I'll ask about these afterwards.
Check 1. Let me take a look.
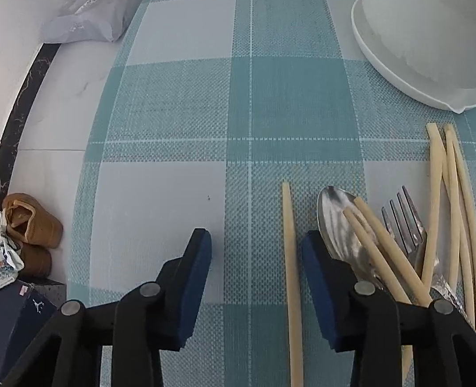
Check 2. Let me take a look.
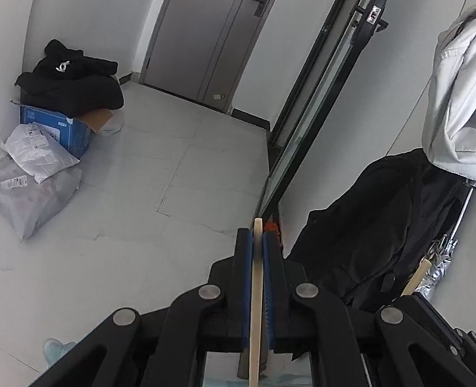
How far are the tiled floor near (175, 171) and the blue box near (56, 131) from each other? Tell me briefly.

Estimated: 0.649 meters.

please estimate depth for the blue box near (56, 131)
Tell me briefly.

I'd say 0.928 meters.

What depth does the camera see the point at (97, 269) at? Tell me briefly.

About 0.791 meters.

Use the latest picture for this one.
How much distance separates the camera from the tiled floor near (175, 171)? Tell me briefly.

It's roughly 1.394 meters from the lens.

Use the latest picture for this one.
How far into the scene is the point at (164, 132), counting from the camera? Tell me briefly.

It's 1.678 meters away.

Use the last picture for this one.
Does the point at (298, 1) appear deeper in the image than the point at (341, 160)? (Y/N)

Y

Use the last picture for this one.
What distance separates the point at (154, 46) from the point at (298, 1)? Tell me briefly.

~1.254 meters

